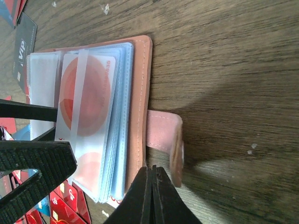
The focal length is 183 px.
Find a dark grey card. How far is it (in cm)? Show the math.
Location: (23, 46)
Edges: (18, 83), (28, 16)
Span in the image = sqrt((28 - 18)^2 + (83 - 16)^2) = 68 px
Actual span ≈ 8.5 cm
Distance from the camera = focal length * actual span / span in the image = 183 * 8.5 / 68 = 22.9 cm
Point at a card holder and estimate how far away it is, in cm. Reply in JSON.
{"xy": [141, 93], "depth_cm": 10.0}
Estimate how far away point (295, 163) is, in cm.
6.6
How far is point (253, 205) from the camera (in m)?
0.076
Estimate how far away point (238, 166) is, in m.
0.079
